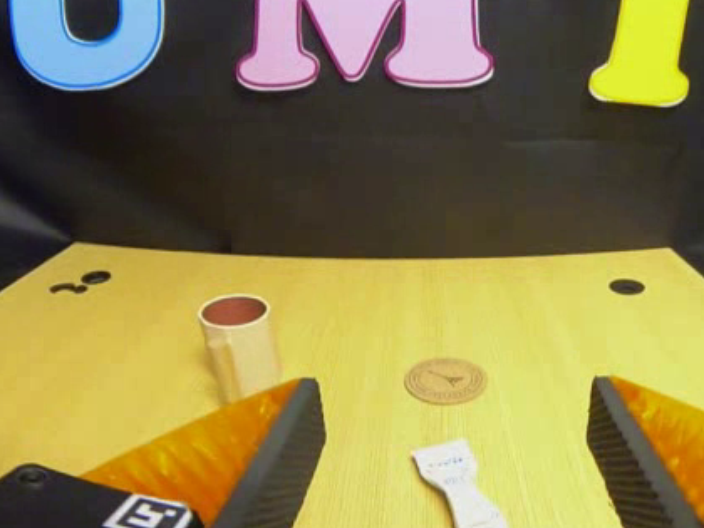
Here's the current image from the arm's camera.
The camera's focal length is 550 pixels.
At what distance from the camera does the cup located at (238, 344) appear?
approximately 52.8 cm
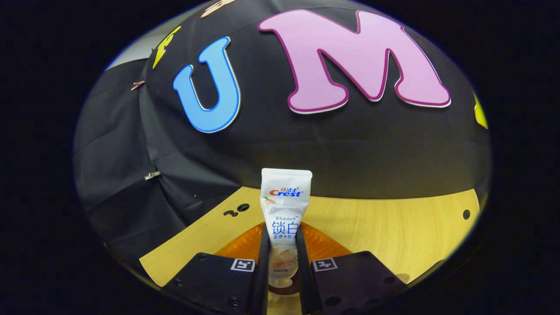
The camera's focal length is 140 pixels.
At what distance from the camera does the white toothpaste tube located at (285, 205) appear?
approximately 12.0 cm
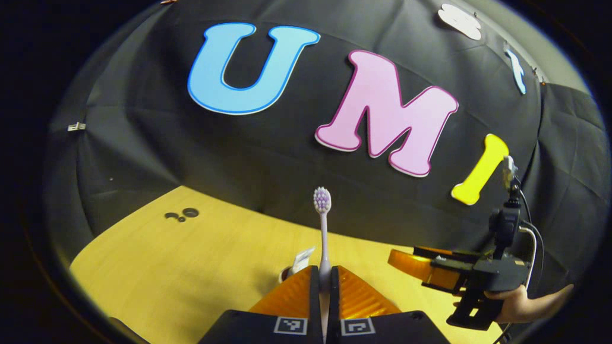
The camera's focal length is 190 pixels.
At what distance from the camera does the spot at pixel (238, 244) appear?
approximately 43.6 cm
